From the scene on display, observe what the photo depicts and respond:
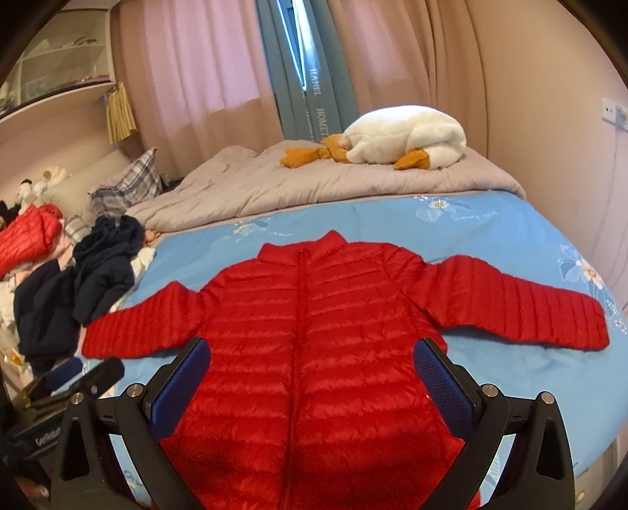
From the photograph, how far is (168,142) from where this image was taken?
125.2cm

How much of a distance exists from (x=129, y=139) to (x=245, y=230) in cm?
144.6

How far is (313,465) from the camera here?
0.612 feet

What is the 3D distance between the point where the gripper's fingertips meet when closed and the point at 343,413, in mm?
164

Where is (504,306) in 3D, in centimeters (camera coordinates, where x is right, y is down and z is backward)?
(28.8, 5.5, -27.9)

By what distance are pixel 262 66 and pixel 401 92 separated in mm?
790

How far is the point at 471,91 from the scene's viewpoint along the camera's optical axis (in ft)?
2.977

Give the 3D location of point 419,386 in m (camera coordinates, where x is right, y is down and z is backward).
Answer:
(0.125, 0.138, -0.244)

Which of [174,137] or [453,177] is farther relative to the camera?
[174,137]

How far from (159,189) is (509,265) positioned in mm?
1594

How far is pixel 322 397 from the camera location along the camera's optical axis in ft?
0.838

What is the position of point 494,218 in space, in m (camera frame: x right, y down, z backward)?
(0.479, -0.136, -0.501)

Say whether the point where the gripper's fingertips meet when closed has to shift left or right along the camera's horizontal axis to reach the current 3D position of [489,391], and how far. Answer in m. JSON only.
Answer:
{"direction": "right", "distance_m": 0.060}

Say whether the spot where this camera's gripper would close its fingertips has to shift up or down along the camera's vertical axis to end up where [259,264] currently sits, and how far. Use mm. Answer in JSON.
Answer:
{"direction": "up", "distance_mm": 48}

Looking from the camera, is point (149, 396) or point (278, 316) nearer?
point (149, 396)

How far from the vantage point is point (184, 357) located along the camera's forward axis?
0.283ft

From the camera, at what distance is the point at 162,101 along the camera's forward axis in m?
1.062

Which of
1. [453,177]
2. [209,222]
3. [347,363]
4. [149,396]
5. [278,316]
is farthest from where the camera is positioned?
[209,222]

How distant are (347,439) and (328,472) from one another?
4.3 centimetres

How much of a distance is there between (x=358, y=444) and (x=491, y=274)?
32.7 cm

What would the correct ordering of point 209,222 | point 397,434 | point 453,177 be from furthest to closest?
point 209,222
point 453,177
point 397,434

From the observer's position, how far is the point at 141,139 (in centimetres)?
120.4

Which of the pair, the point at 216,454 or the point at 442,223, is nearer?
the point at 216,454

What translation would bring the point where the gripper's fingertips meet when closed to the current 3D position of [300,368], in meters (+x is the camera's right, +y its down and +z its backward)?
(-0.017, 0.090, -0.163)

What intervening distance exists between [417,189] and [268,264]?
0.515m

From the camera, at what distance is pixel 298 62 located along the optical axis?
3.185 ft

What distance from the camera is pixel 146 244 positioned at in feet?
2.549
